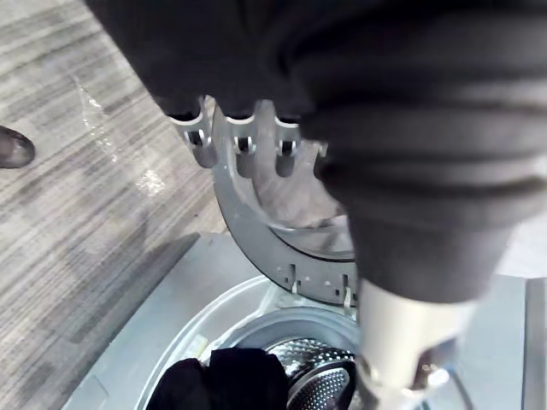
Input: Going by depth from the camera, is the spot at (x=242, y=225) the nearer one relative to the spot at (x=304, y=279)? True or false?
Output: false
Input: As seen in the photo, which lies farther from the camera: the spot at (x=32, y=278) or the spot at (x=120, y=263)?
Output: the spot at (x=120, y=263)
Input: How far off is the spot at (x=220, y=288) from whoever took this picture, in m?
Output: 0.495 m
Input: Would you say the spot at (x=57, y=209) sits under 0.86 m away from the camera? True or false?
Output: true
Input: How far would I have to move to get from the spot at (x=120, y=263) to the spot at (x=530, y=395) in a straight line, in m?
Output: 0.659 m
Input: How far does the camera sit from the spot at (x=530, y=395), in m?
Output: 0.233 m
